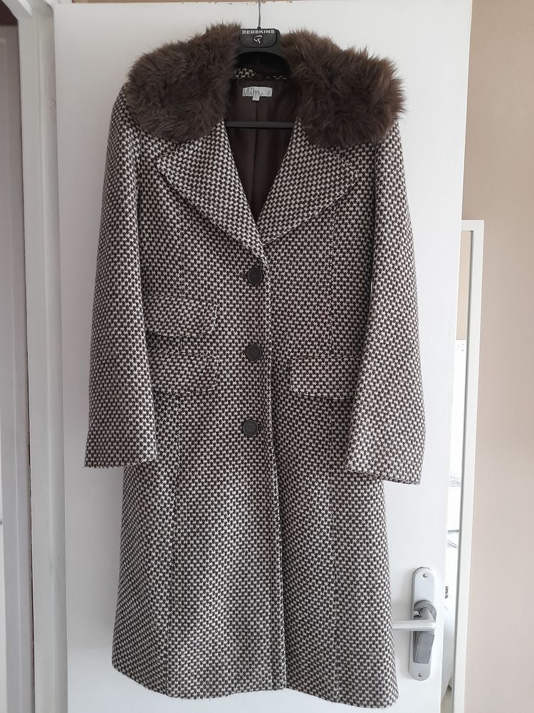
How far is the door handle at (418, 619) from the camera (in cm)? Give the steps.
Opposite edges: (426, 567), (413, 679)
Real size: about 20.5 cm
Size in pixels = sqrt((426 - 413)^2 + (679 - 567)^2) = 113 px
Focal length: about 510 px
Depth = focal length * real size / size in pixels = 510 * 20.5 / 113 = 92.5 cm
